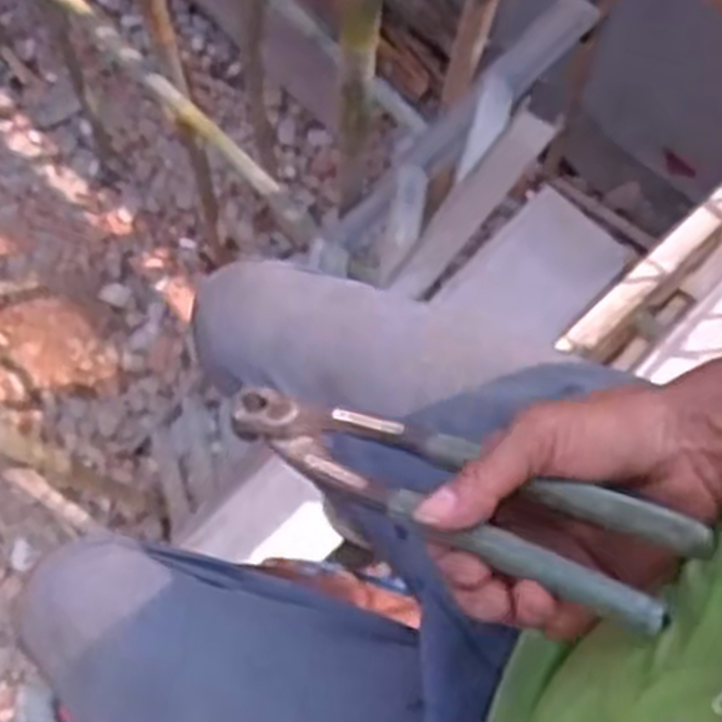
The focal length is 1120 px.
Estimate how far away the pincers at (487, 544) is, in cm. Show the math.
Endpoints: (232, 401), (704, 557)
Real span ~ 20.7 cm
Span in pixels = sqrt((704 - 232)**2 + (557 - 401)**2) = 497 px
Depth = focal length * real span / span in pixels = 1120 * 20.7 / 497 = 46.6 cm
